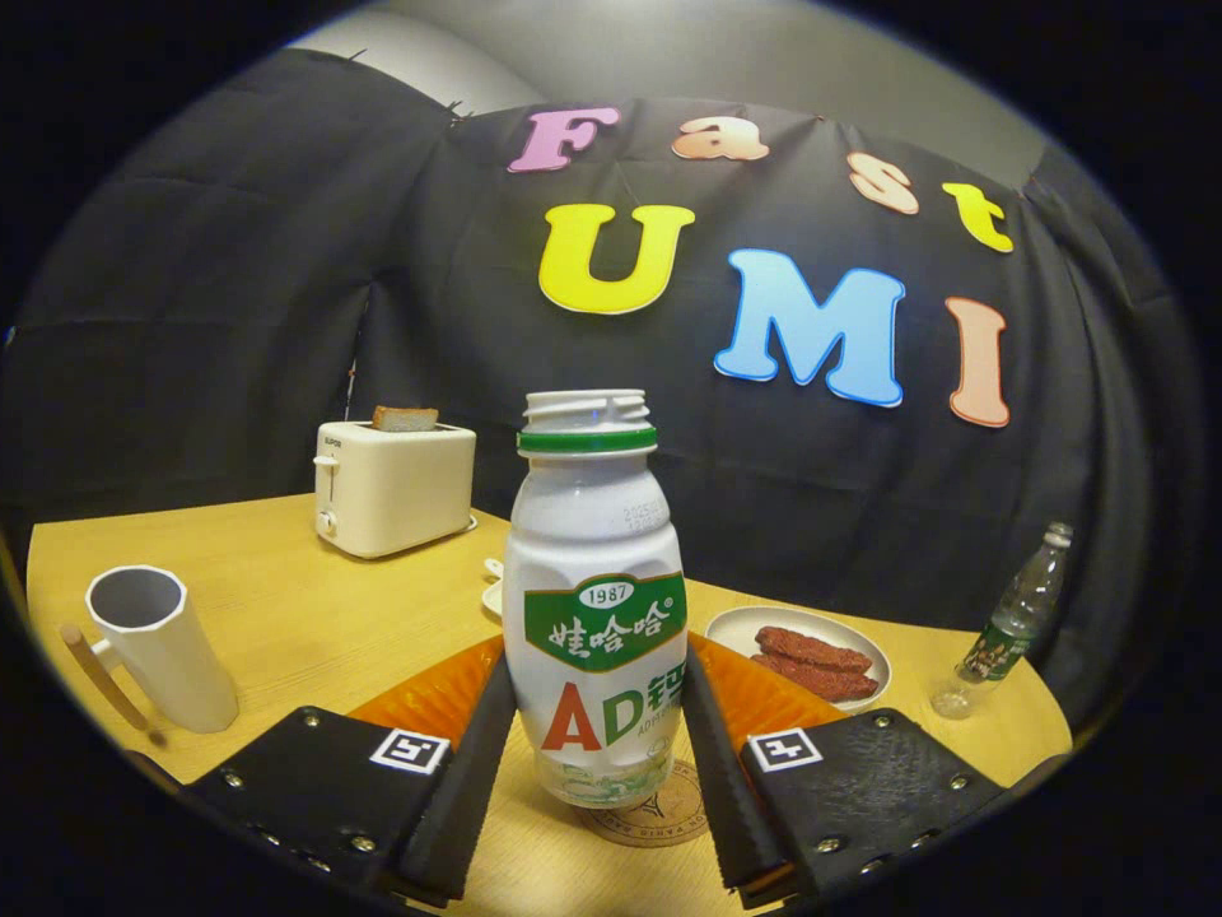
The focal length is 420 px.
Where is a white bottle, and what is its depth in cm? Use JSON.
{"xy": [596, 613], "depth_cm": 9.9}
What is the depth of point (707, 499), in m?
0.73
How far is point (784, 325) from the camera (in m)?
0.66
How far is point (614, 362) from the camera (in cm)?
79.1
